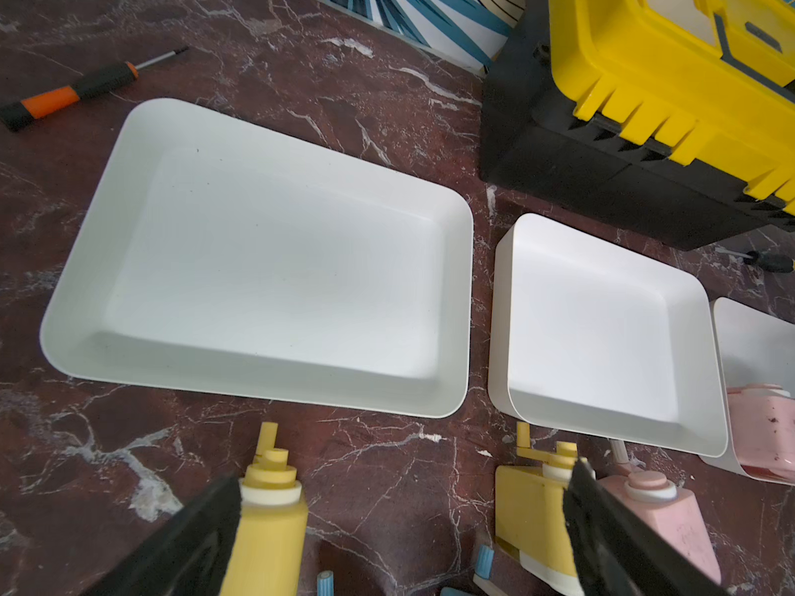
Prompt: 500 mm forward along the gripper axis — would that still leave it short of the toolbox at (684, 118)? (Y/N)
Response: N

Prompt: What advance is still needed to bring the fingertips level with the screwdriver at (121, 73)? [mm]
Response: 249 mm

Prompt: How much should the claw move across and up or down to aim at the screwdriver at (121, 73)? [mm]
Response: left: 221 mm, then up: 117 mm

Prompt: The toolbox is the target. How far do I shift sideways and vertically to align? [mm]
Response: right: 217 mm, then up: 87 mm

